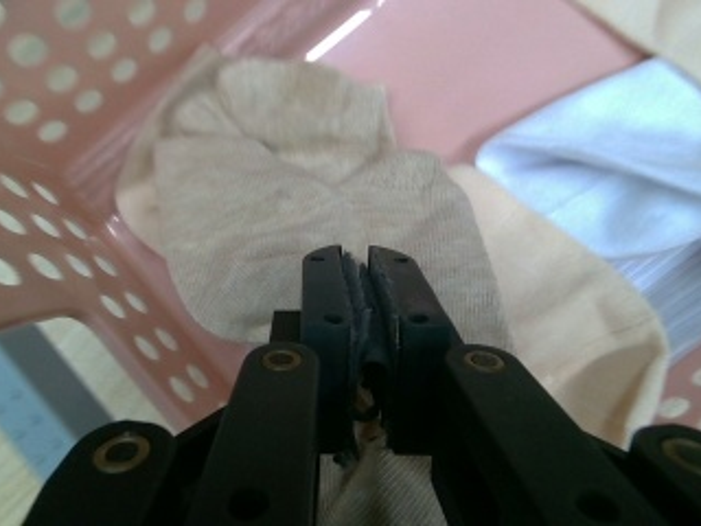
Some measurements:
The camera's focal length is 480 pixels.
Which sits closer to the camera, the beige sock seen at column 312, row 209 or the point at column 535, row 404, in this frame? The point at column 535, row 404 is closer.
